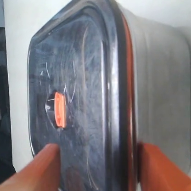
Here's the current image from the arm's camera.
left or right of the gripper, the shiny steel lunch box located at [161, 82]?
Right.
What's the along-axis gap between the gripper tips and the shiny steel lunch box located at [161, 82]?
Approx. 0.035 metres.
